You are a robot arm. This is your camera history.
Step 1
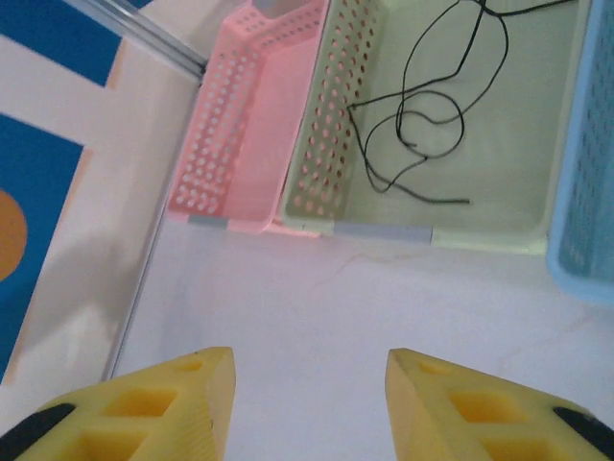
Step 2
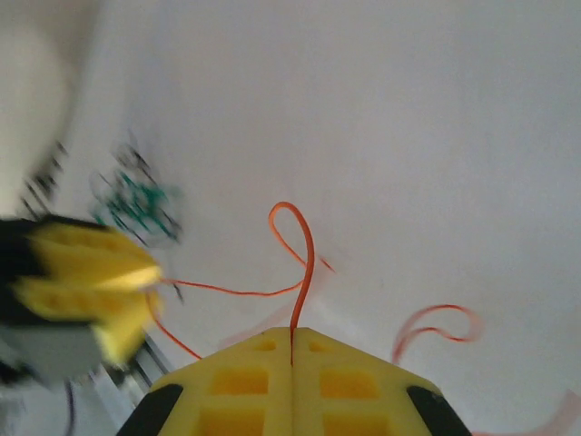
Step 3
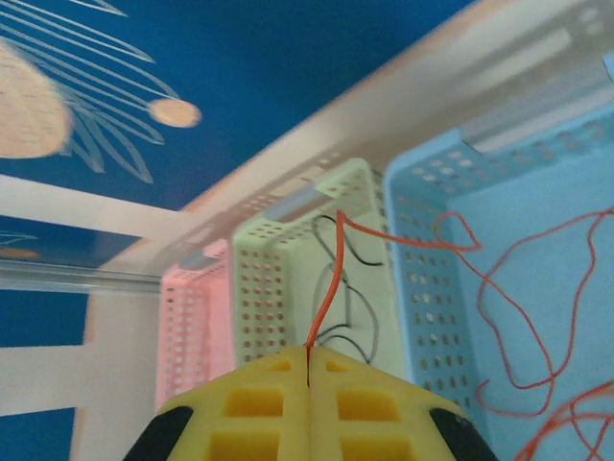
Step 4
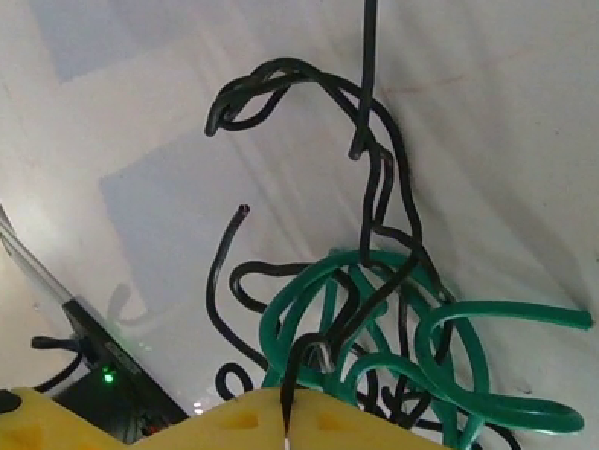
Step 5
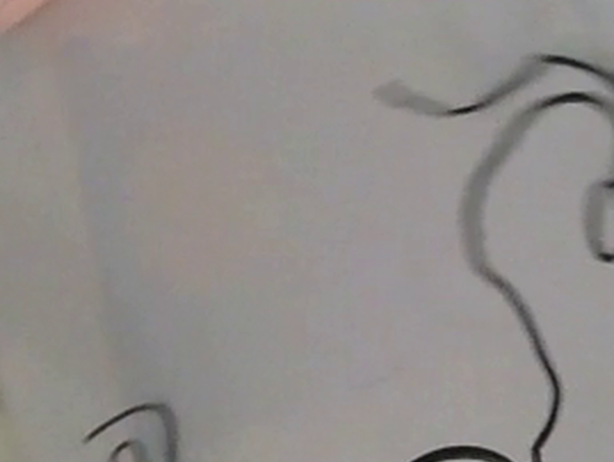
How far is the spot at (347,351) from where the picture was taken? ~11.7 in.
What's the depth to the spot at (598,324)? ~8.1 in.
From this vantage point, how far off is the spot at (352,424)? ~11.9 in.
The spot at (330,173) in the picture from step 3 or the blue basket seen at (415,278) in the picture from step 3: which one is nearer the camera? The blue basket seen at (415,278) in the picture from step 3.
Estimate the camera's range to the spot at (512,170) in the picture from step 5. ~8.8 in.
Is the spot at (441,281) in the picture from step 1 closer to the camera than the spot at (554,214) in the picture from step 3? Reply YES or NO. NO.
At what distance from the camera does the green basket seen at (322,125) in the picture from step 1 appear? ~14.3 in.
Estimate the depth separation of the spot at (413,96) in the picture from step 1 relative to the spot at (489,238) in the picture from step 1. ~6.1 in.
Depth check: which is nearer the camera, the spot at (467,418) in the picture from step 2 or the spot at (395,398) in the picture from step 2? The spot at (395,398) in the picture from step 2.
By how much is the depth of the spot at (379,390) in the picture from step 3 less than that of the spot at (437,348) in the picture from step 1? 8.9 in.
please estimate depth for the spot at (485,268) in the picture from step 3 ~11.6 in.
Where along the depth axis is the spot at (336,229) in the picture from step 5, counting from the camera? ~11.5 in.
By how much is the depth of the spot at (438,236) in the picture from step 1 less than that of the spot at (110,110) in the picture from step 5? 7.5 in.
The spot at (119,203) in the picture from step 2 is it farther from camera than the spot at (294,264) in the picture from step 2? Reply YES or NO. YES.
